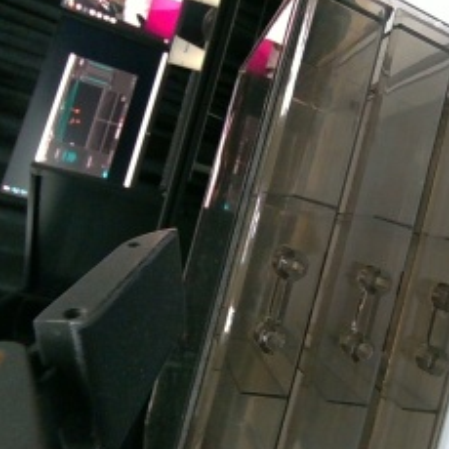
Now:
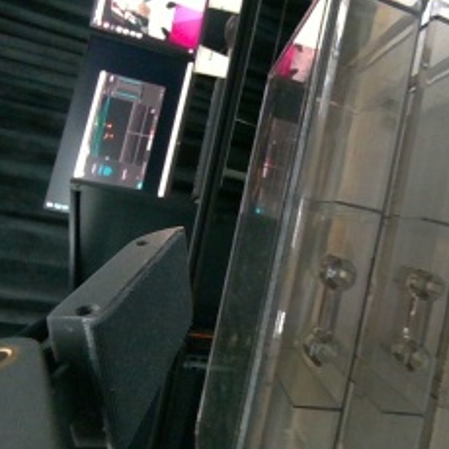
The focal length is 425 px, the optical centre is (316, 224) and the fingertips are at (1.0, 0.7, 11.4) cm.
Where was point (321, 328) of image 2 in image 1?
[271, 316]
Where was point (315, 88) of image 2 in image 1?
[279, 86]
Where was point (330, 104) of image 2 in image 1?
[294, 103]
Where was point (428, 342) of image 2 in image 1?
[373, 335]
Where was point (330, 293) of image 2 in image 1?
[282, 283]
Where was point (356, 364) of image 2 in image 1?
[304, 353]
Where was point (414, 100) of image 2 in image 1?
[373, 106]
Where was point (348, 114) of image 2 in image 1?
[313, 112]
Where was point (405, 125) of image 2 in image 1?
[363, 129]
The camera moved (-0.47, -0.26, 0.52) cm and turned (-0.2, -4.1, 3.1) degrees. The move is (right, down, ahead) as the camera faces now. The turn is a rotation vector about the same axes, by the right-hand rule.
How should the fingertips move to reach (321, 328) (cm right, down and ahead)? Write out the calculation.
Same point in image 1: (271, 316)
Lens distortion: small
With the camera's turn undone = (271, 316) rotated by (0.2, 4.1, -3.1) degrees = (307, 315)
Shift in x = 307 - 321 = -14 px
Pixels from centre = 307 - 316 = -9 px
Depth = (focal length * move right - pixels from centre * move ahead) / shift = (425 * (-0.47) - (-9) * 0.52) / (-14) = (-199.75 - (-4.68)) / (-14) = -195.07 / (-14) = 13.9 cm
Right of the camera = (x - centre x) * depth / focal length = (321 - 316) * 13.9 / 425 = 0.2 cm
Down from the camera = (y - centre y) * depth / focal length = (328 - 224) * 13.9 / 425 = 3.4 cm
From the fingertips = (right, down, depth) - fingertips = (0.2, 3.4, 13.9) - (1.0, 0.7, 11.4) = (-0.8, 2.7, 2.5) cm
Is that point where the fingertips would close? no
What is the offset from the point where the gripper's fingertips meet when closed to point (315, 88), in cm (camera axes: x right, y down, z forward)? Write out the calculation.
Same point in image 1: (279, 86)
Lens distortion: small
With the camera's turn undone = (279, 86) rotated by (0.2, 4.1, -3.1) degrees = (302, 86)
Shift in x = 302 - 315 = -13 px
Pixels from centre = 302 - 316 = -14 px
Depth = (focal length * move right - pixels from centre * move ahead) / shift = (425 * (-0.47) - (-14) * 0.52) / (-13) = (-199.75 - (-7.28)) / (-13) = -192.47 / (-13) = 14.8 cm
Right of the camera = (x - centre x) * depth / focal length = (315 - 316) * 14.8 / 425 = 0.0 cm
Down from the camera = (y - centre y) * depth / focal length = (88 - 224) * 14.8 / 425 = -4.7 cm
From the fingertips = (right, down, depth) - fingertips = (0.0, -4.7, 14.8) - (1.0, 0.7, 11.4) = (-1.0, -5.4, 3.4) cm
Is that point where the fingertips would close? no
